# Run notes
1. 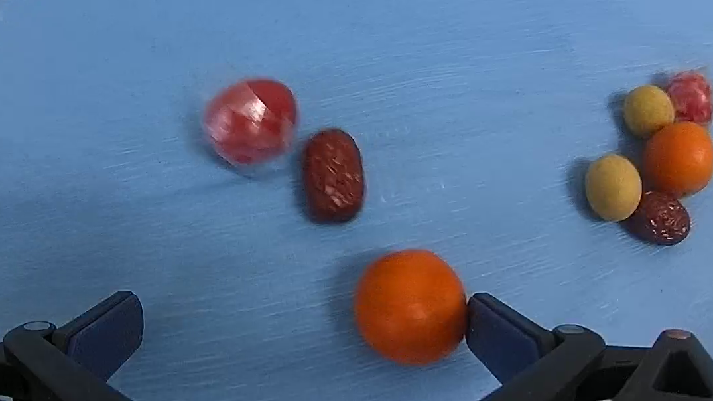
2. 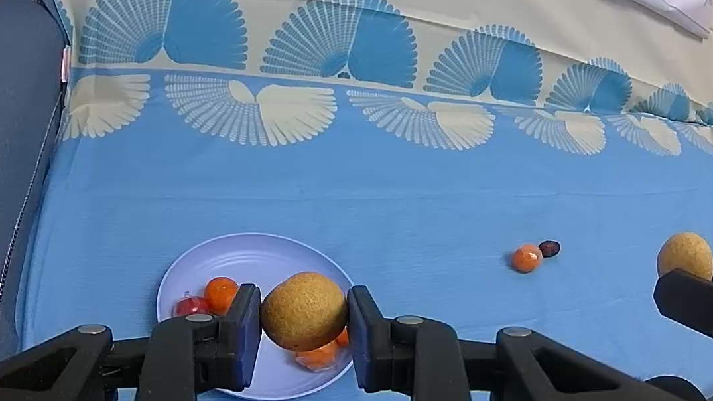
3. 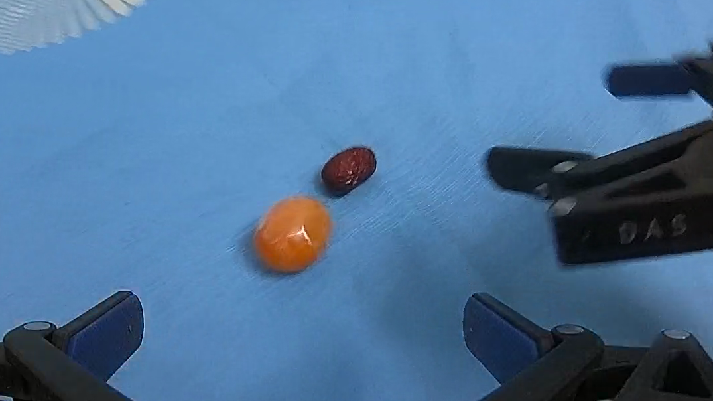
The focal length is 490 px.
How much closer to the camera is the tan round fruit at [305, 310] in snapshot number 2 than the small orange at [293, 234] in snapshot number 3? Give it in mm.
95mm
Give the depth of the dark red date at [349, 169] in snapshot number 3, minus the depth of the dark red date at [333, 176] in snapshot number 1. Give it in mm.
96mm
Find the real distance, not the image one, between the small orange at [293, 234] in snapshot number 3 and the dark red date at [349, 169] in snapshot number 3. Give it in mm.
53mm
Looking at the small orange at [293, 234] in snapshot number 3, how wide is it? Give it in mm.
42mm
